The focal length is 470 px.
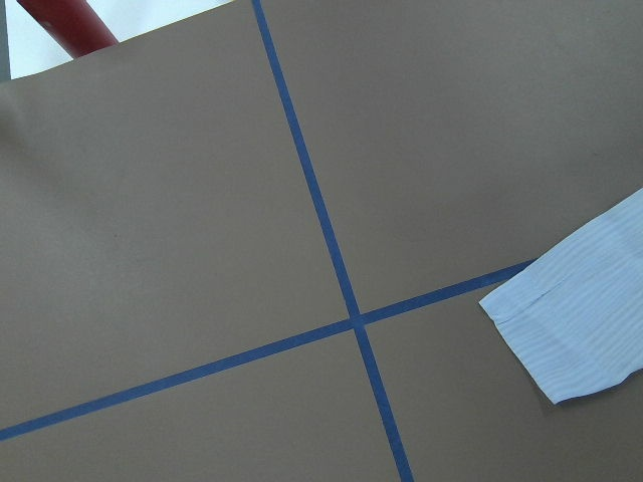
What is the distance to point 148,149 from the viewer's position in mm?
505

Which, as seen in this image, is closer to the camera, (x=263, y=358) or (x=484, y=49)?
(x=263, y=358)

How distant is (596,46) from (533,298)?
10.55 inches

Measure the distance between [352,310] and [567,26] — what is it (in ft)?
1.194

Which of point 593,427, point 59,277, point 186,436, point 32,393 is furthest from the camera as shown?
point 59,277

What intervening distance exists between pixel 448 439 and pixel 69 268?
0.397 metres

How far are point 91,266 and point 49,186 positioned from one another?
0.370 ft

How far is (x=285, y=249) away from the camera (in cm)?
45.0

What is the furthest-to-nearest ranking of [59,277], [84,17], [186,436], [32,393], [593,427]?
[84,17] > [59,277] > [32,393] > [186,436] > [593,427]

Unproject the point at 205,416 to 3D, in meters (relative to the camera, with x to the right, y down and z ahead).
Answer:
(-0.104, 0.154, 0.416)

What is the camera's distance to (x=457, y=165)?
17.70 inches

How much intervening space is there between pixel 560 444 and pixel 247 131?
15.98 inches

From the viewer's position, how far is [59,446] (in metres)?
0.427

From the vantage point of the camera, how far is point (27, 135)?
1.750 ft

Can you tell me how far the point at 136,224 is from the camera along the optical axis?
481 mm

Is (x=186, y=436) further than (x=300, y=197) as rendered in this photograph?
No

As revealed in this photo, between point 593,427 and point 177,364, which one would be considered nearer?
point 593,427

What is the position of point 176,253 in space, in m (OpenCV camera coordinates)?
(-0.145, 0.010, 0.465)

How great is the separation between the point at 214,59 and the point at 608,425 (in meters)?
0.519

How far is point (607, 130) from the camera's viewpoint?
0.438 metres

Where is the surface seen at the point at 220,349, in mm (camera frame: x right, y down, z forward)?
(-93, 98, 431)

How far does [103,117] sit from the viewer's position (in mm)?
525

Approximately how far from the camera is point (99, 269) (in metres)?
0.472
